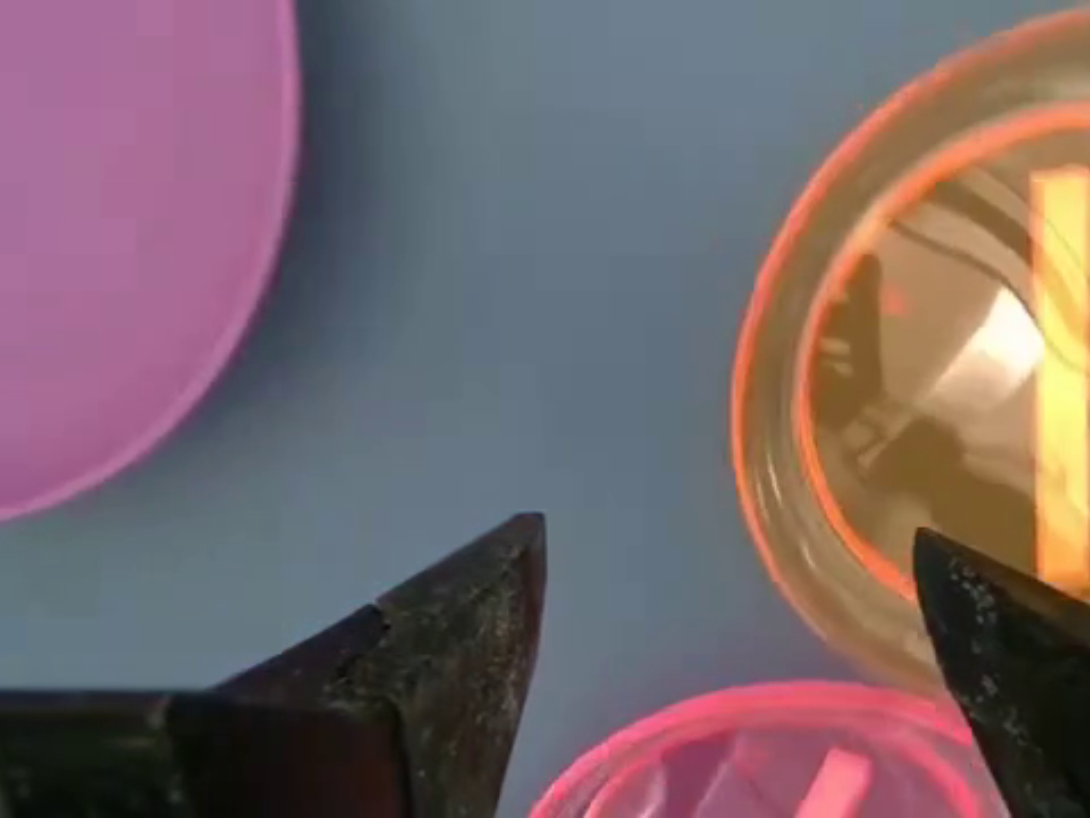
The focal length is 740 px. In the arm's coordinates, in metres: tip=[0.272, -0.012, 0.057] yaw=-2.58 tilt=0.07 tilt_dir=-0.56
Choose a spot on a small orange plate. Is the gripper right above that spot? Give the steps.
Small orange plate: at (1045, 330)
Going straight down, the gripper lands at: (701, 415)
Gap right in the picture ≈ 0.074 m
Gap up in the picture ≈ 0.021 m
Picture right, in the arm's axes = (cos(yaw), sin(yaw)) = (cos(-2.58), sin(-2.58)) = (-0.846, -0.533)
Picture up, in the arm's axes = (-sin(yaw), cos(yaw)) = (0.533, -0.846)
Move = gap right × picture right + gap up × picture up = 0.074 × (-0.846, -0.533) + 0.021 × (0.533, -0.846) = (-0.051, -0.057) m
New position = tip + move = (0.272, -0.012) + (-0.051, -0.057) = (0.221, -0.069) m
Length of the move = √((-0.051)² + (-0.057)²) = 0.076 m
Lined up (within 0.02 m)? 0.076 ≥ 0.02, so no
